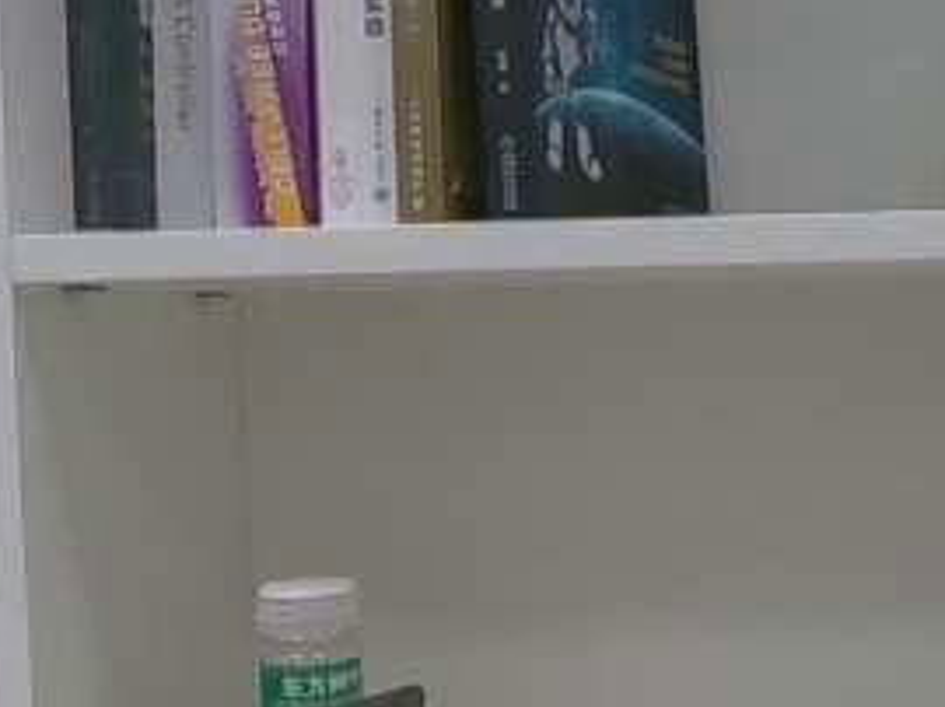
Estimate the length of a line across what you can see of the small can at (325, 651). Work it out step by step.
Actual span: about 3.9 cm
Edges: (261, 655), (363, 650)
Span in the image = sqrt((363 - 261)^2 + (655 - 650)^2) = 102 px
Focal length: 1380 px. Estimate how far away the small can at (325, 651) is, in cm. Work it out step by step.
Depth = focal length * actual span / span in the image = 1380 * 3.9 / 102 = 52.8 cm
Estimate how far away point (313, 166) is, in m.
0.574
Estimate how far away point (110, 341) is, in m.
0.591
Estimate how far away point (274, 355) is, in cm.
75.1
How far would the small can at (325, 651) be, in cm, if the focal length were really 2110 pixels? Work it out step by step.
Depth = focal length * actual span / span in the image = 2110 * 3.9 / 102 = 80.7 cm
